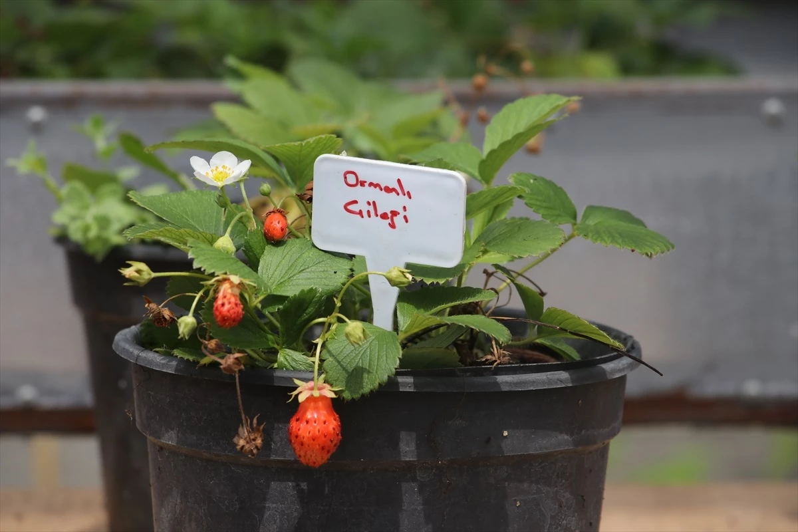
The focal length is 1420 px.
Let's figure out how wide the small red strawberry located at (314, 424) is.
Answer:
Maybe 16 mm.
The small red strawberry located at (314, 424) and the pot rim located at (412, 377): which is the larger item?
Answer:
Going with the pot rim.
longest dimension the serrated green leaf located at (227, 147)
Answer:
About 52 mm, I think.
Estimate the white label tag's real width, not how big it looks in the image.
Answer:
It's about 54 mm across.
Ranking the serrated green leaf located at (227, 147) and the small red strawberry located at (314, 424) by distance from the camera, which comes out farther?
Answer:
My answer is the serrated green leaf.
